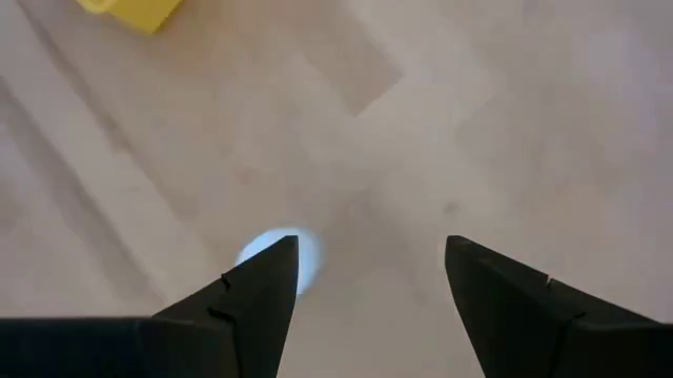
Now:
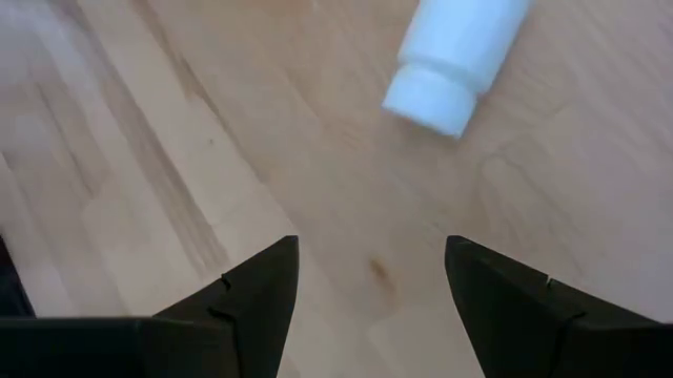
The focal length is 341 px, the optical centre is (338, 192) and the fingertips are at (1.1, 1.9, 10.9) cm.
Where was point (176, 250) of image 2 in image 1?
[96, 277]
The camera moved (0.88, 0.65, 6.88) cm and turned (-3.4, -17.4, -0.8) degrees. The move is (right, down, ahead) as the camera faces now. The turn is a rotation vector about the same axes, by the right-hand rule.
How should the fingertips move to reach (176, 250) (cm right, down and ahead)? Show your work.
In image 1: (96, 277)
Lens distortion: small
Corrected for the turn = (96, 277) rotated by (3.4, 17.4, 0.8) degrees = (228, 243)
Parallax in x = 228 - 176 = 52 px
Pixels from centre = 228 - 338 = -110 px
Depth = (focal length * move right - pixels from centre * move ahead) / parallax = (341 * 0.88 - (-110) * 6.88) / 52 = (300.08 - (-756.8)) / 52 = 1056.88 / 52 = 20.3 cm
Right of the camera = (x - centre x) * depth / focal length = (176 - 338) * 20.3 / 341 = -9.6 cm
Down from the camera = (y - centre y) * depth / focal length = (250 - 192) * 20.3 / 341 = 3.5 cm
Offset = (right, down, depth) - fingertips = (-9.6, 3.5, 20.3) - (1.1, 1.9, 10.9) = (-10.7, 1.6, 9.4) cm
If I closed now, would that point be between the fingertips? no
